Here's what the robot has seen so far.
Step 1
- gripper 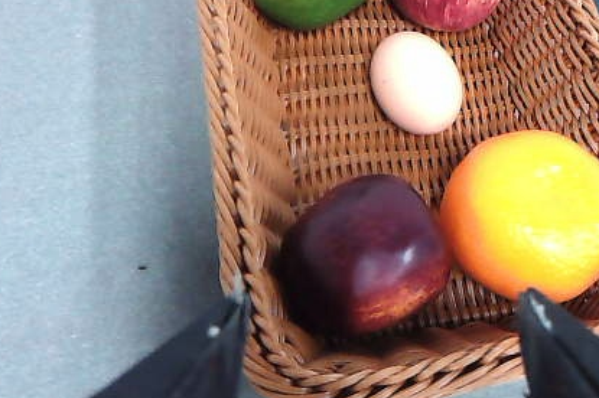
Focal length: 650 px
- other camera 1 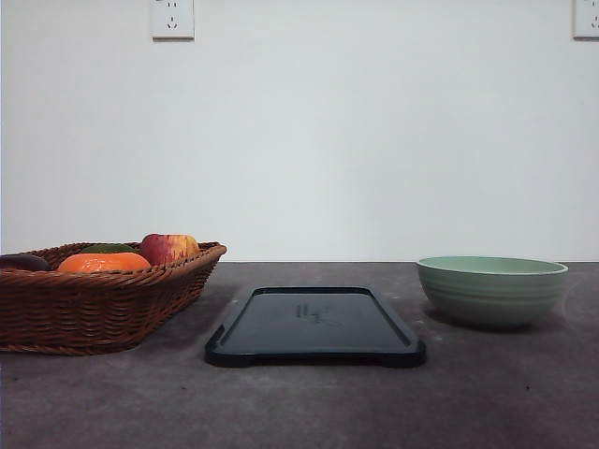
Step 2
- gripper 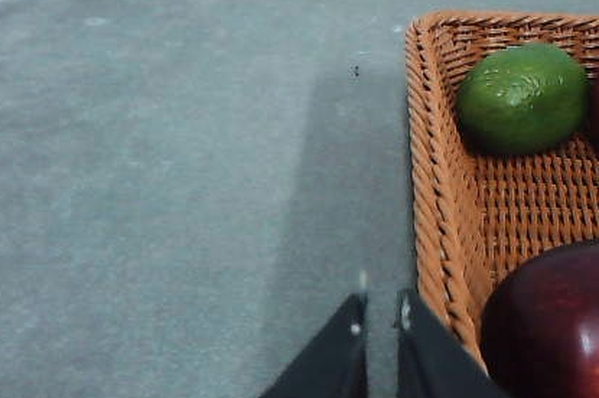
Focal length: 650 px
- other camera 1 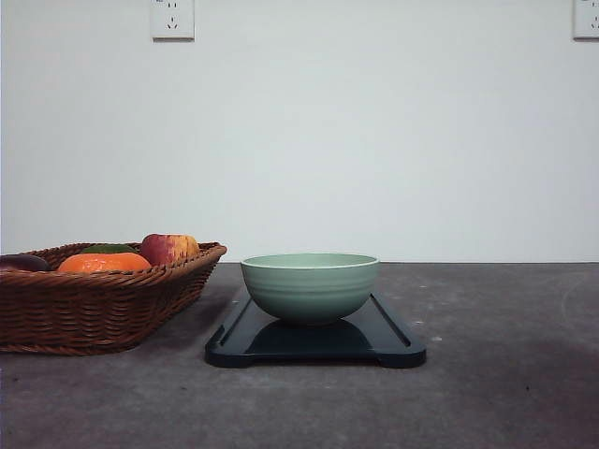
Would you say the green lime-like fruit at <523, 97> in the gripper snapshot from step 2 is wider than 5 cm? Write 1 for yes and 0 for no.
1

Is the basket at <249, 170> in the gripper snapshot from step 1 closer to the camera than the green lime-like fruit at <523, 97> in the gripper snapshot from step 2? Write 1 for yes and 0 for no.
1

